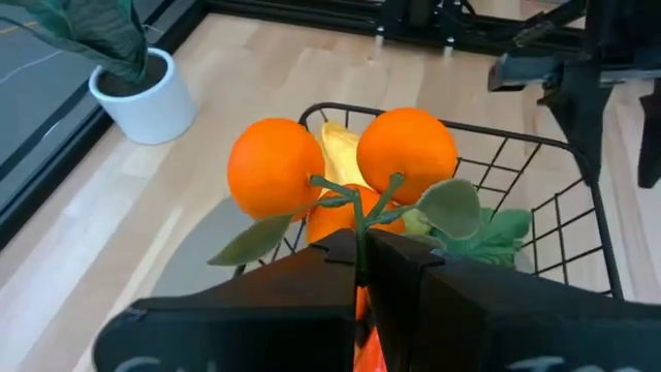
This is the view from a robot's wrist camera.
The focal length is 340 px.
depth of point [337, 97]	46.4 centimeters
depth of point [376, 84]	47.7 centimeters
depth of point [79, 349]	29.1 centimeters
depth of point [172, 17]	55.0 centimeters
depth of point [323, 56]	51.4 centimeters
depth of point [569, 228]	34.9 centimeters
